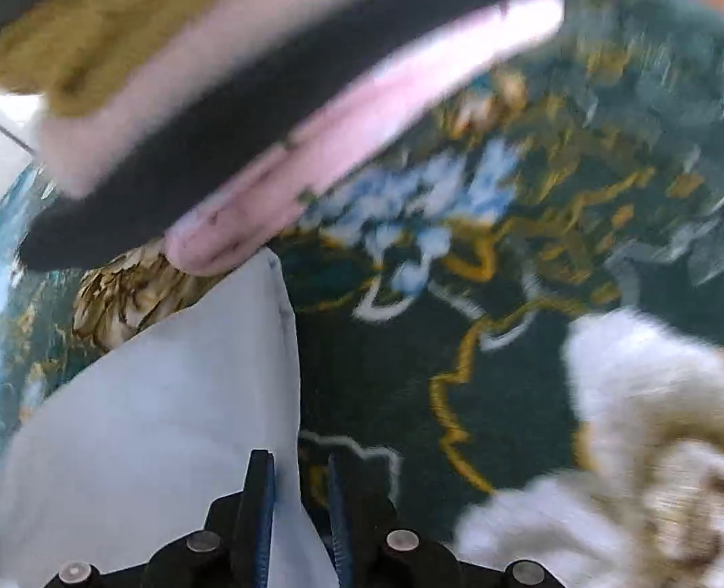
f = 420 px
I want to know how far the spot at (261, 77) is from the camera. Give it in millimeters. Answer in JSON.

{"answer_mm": 162}

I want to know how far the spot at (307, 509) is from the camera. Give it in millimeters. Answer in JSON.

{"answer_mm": 141}

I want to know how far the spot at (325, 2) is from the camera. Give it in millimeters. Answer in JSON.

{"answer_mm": 150}

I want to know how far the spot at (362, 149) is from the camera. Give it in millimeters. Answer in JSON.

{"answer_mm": 226}

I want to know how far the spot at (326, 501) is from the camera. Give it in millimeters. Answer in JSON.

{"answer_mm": 141}

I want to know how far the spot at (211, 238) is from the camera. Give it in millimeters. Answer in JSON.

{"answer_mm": 215}

